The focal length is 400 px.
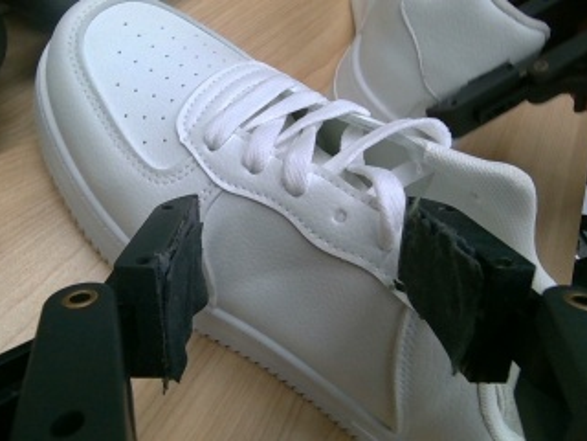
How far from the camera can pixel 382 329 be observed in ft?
0.422

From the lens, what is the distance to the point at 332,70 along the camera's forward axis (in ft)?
0.944

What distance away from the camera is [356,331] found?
13.5 cm

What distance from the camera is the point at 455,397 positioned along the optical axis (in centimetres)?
10.9

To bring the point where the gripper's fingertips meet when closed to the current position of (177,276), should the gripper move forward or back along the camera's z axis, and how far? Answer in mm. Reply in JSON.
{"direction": "back", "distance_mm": 34}

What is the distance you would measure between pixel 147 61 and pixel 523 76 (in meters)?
0.166

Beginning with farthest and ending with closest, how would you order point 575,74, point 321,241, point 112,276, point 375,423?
1. point 575,74
2. point 375,423
3. point 321,241
4. point 112,276

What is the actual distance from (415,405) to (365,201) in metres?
0.063

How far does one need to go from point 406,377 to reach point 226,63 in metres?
0.129

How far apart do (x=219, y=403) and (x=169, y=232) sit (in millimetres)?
110

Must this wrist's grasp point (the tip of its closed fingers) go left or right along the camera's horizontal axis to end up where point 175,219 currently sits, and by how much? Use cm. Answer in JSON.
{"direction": "left", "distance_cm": 2.8}

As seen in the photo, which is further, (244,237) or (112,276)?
(244,237)

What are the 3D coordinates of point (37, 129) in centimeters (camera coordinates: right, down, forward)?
(-10.8, -3.8, 15.9)

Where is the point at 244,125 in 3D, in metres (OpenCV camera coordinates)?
(-0.017, -0.033, 0.138)

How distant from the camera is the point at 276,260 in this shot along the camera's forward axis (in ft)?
0.441

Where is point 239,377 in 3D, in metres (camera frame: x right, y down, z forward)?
(-0.024, 0.068, 0.172)

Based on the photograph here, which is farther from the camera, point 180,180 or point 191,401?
point 191,401

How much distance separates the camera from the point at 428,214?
0.308 feet

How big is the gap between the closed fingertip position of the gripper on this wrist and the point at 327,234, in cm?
1.7

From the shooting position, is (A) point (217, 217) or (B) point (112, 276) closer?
(B) point (112, 276)

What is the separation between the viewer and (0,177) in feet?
0.528

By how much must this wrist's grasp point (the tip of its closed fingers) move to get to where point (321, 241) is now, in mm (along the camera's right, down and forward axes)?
(8, 5, 15)

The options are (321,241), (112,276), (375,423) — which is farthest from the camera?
(375,423)

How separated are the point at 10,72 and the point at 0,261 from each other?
0.096 meters

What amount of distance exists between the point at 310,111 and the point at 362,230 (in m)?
0.058

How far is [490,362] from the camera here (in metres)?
0.079

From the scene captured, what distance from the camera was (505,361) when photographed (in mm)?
78
